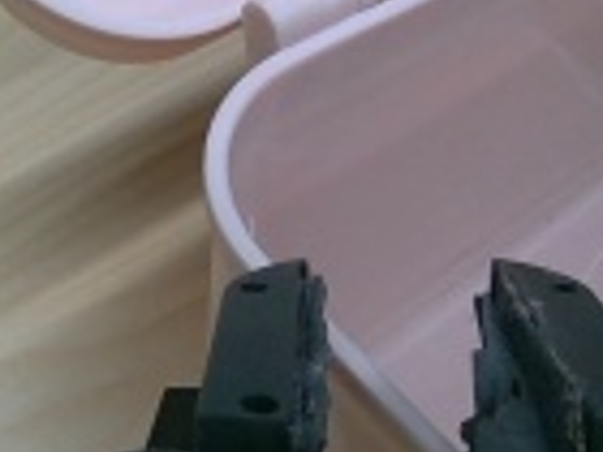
How far is point (x=389, y=372) to point (x=557, y=329), in mm? A rough figure will do. Digits only.
Answer: 162
Is point (x=131, y=393) set back farther from the camera than point (x=557, y=329)?
Answer: yep
For this image, is point (x=531, y=27) less than 90 mm away from the camera?
Answer: nope
which one closer to camera, point (x=79, y=71) or point (x=282, y=294)?
Answer: point (x=282, y=294)
In three-dimensional space, how far apart are point (x=131, y=393) and point (x=118, y=432), in mm? A rough figure will do. Digits only.
Answer: 11
What's the camera's distance to point (x=389, y=372), in mm? A rough figure will do. Digits only.
Answer: 246
depth of point (x=118, y=432)
I need it in mm. A rough figure will do. Digits only.
Answer: 228
